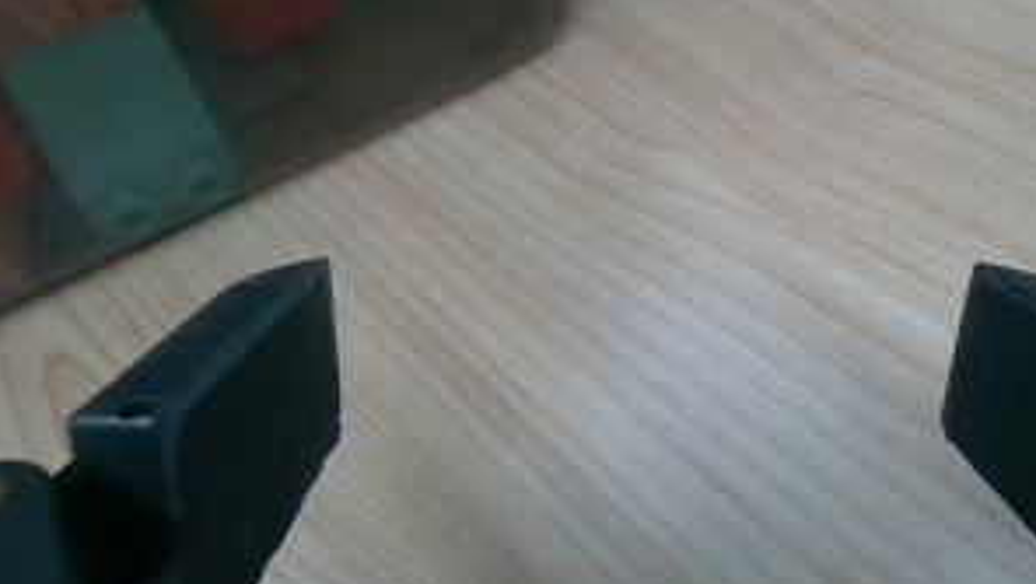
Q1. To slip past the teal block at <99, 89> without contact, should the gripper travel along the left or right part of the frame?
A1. right

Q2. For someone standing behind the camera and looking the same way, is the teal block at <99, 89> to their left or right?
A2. left

